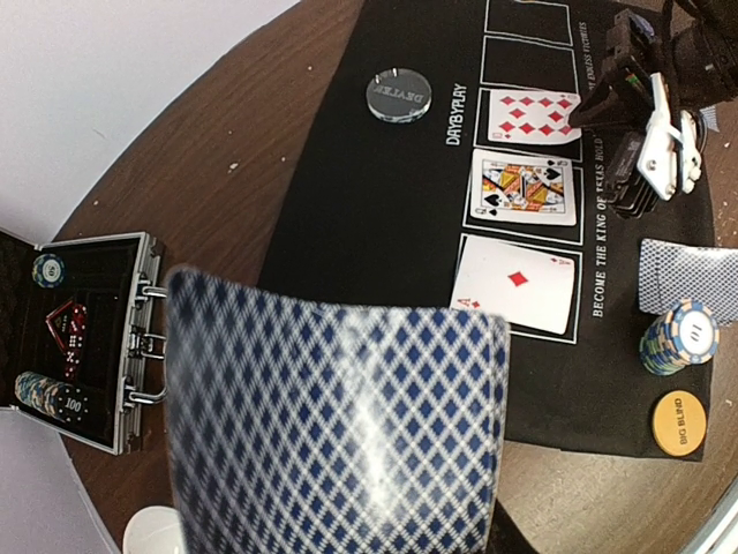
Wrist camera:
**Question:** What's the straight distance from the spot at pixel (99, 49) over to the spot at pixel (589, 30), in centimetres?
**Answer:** Approximately 54.5 centimetres.

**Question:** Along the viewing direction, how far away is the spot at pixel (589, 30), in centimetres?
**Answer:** Somewhere near 32.1 centimetres.

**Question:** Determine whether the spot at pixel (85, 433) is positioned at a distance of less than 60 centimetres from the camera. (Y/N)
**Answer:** Y.

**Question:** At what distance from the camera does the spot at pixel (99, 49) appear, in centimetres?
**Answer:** 29.7 centimetres.

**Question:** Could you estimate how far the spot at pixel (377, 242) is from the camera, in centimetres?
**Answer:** It's about 29.5 centimetres away.

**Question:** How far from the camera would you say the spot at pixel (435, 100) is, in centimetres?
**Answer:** Depth: 32.6 centimetres.

